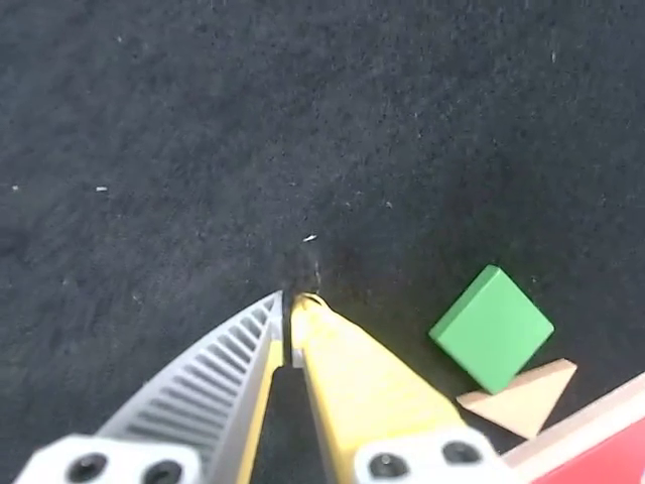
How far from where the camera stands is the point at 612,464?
0.191 metres

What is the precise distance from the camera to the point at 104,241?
5.77 inches

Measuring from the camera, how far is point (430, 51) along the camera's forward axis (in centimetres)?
15.8

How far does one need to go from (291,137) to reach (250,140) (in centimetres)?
1.4

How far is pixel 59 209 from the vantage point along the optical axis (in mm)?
143

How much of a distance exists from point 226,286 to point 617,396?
163mm

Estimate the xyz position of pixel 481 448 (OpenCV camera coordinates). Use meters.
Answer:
(0.027, 0.034, 0.073)

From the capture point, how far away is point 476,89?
0.163 metres

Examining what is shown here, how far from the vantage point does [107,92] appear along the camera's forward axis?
0.142m

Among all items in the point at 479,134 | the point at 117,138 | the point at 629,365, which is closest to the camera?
the point at 117,138

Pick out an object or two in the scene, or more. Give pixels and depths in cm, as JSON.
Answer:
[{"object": "green square", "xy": [492, 327], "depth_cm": 16.5}]

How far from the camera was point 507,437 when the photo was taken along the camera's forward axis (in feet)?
0.597

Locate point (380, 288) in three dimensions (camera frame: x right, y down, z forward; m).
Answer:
(0.025, 0.019, 0.165)

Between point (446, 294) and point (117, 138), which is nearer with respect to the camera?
point (117, 138)

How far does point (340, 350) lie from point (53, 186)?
0.102 m

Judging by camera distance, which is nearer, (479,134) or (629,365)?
(479,134)

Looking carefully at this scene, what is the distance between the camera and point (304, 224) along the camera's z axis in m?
0.157

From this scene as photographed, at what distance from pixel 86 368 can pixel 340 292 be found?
3.44 inches
